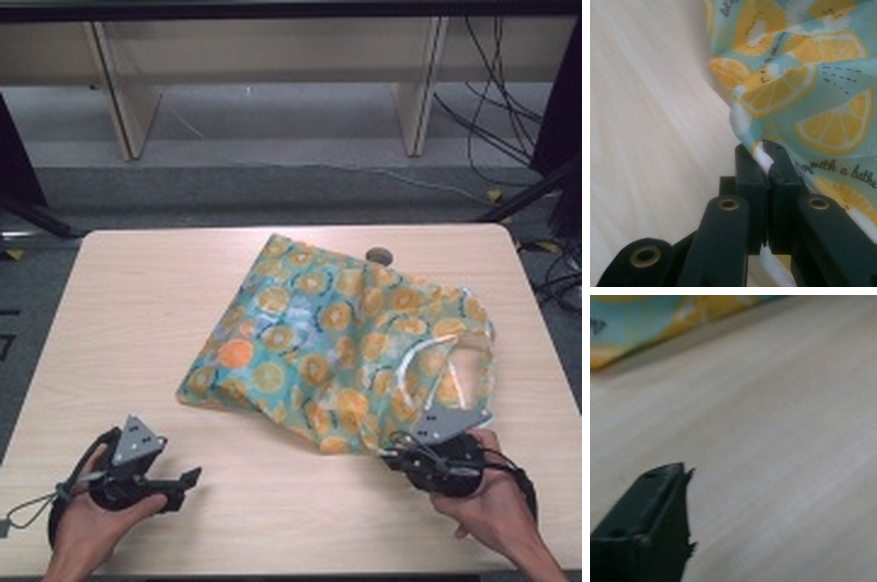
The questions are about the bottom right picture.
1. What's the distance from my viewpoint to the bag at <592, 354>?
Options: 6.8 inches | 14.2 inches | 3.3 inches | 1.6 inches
6.8 inches
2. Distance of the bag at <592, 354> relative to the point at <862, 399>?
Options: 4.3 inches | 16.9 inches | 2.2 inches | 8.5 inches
4.3 inches
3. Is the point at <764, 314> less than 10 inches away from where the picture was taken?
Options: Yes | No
Yes
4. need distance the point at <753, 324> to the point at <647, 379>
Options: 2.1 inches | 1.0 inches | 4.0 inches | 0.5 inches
2.1 inches
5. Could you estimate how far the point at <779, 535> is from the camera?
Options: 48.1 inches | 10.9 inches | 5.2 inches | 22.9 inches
5.2 inches
